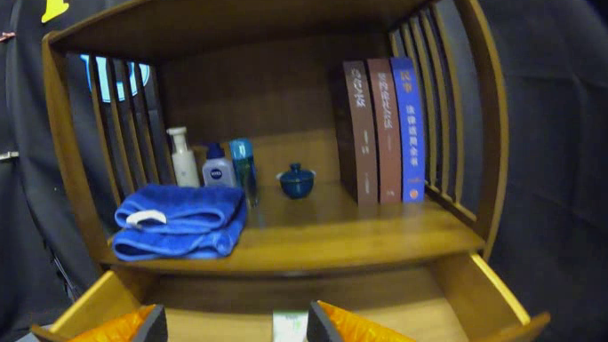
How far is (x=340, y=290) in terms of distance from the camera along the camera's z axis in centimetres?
39.9

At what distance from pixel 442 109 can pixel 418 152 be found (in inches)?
3.56

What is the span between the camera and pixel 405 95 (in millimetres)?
437

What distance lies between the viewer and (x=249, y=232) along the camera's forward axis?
1.367 ft

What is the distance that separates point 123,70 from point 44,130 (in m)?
0.867

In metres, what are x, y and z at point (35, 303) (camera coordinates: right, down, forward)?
(-1.249, 0.734, 0.796)

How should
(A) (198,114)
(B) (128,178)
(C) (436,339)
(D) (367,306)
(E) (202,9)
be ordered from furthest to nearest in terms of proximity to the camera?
1. (A) (198,114)
2. (B) (128,178)
3. (D) (367,306)
4. (E) (202,9)
5. (C) (436,339)

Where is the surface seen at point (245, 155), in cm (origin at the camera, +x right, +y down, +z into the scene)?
(-9.9, -3.2, 49.3)

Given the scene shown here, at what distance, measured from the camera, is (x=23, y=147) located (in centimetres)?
83.1

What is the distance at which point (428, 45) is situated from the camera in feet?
1.313

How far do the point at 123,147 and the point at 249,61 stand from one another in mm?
336

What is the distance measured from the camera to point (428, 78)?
1.432ft

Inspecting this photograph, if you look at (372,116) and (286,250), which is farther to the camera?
(372,116)

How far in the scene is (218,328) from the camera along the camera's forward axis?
32.4cm

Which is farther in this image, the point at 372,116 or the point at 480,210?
the point at 372,116

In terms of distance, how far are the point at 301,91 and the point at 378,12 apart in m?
0.260

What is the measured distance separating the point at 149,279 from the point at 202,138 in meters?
0.368

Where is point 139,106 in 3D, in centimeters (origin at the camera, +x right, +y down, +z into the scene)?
(-32.2, -15.8, 50.4)

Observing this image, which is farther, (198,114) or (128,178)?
(198,114)

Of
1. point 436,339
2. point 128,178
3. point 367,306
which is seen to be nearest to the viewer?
point 436,339

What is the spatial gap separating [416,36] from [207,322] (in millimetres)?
615

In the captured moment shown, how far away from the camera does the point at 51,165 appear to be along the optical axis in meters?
0.901

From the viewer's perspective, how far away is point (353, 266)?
0.313 metres
